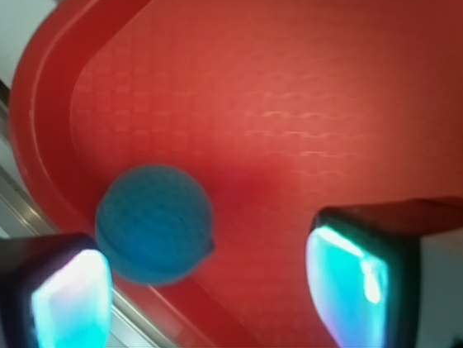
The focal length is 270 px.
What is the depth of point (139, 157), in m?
0.11
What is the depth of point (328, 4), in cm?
11.4
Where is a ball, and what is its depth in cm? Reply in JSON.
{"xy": [156, 225], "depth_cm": 7.8}
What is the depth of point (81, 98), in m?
0.11
